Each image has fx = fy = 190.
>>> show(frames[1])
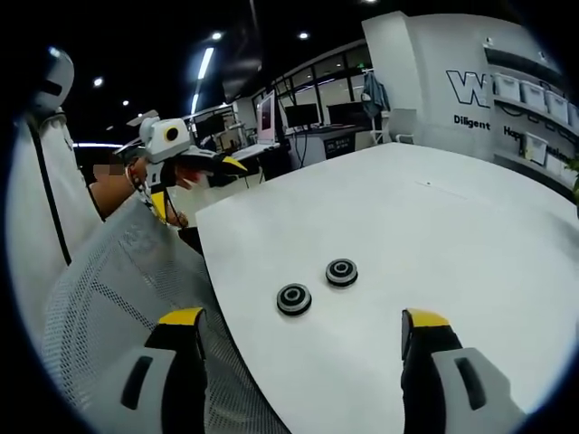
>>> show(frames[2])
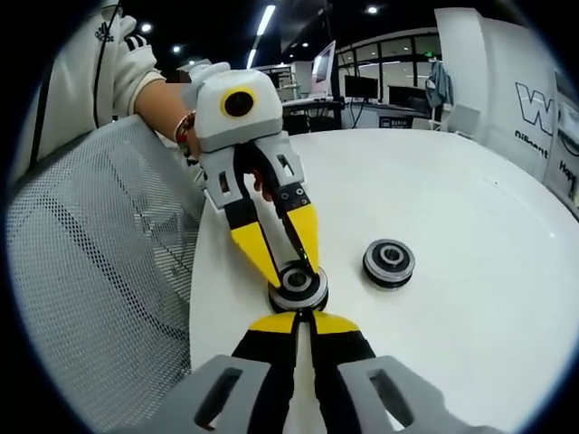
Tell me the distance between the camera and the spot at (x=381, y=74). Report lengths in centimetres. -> Around 277.7 centimetres.
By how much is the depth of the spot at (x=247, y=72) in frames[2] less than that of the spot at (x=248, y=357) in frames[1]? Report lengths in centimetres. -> 7.6 centimetres.
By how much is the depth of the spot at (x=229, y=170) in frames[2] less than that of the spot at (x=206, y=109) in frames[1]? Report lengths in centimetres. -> 423.6 centimetres.
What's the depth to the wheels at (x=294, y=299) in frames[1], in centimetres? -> Around 21.6 centimetres.
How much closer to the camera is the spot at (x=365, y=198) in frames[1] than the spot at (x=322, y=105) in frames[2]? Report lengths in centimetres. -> 17.8 centimetres.
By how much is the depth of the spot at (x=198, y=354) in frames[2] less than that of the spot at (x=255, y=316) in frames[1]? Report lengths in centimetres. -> 12.7 centimetres.
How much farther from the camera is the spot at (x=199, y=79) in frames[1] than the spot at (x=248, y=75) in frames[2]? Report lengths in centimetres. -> 248.0 centimetres.
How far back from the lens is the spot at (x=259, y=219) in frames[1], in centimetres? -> Around 45.8 centimetres.
